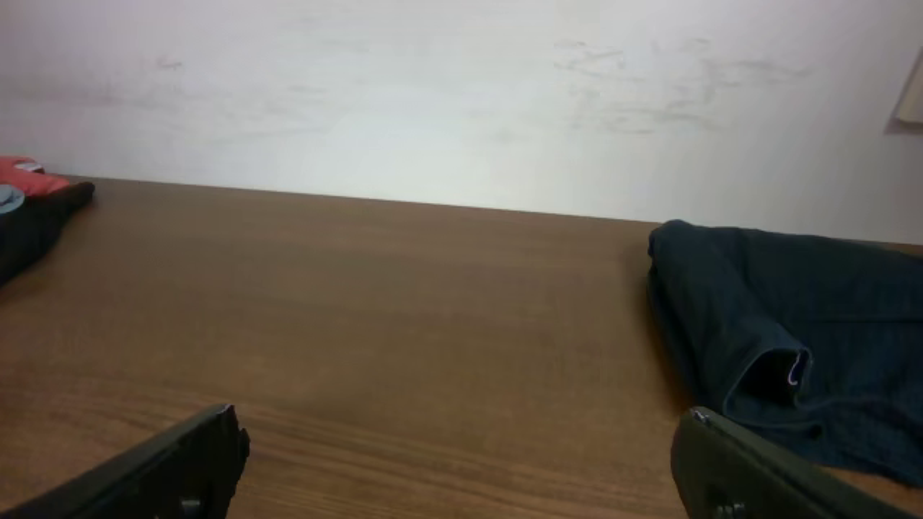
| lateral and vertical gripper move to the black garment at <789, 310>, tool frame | right by 254mm, down by 113mm |
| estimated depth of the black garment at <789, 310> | 357mm |
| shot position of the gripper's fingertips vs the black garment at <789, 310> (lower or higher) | lower |
